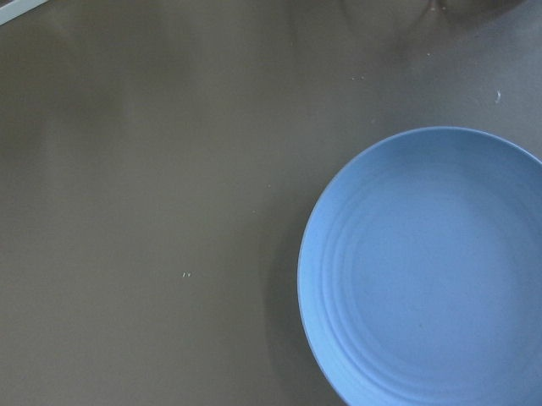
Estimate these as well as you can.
(1) What is the Euclidean distance between the surface at (212, 344) and the surface at (84, 361)? (Unit: cm)
Solution: 9.4 cm.
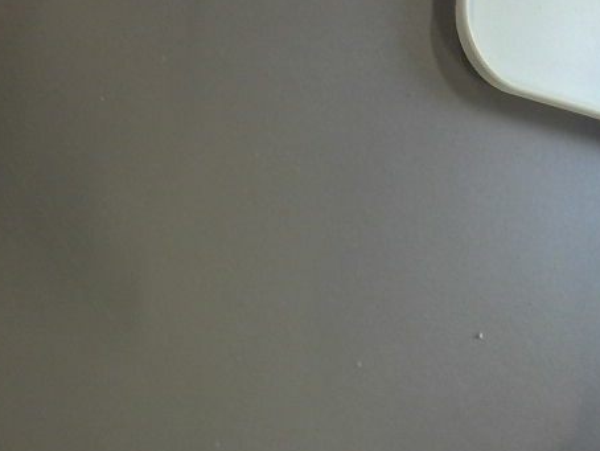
(2) What is the Euclidean distance between the surface at (512, 332) and the surface at (312, 332)? (Unit: cm)
Solution: 10.6 cm.
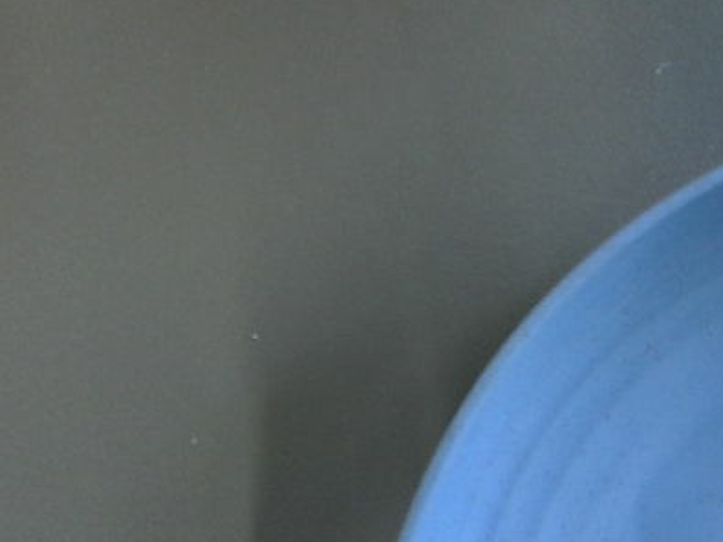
(3) What is the Euclidean distance between the surface at (471, 167) and the surface at (302, 381)? (Unit: cm)
Solution: 5.5 cm.
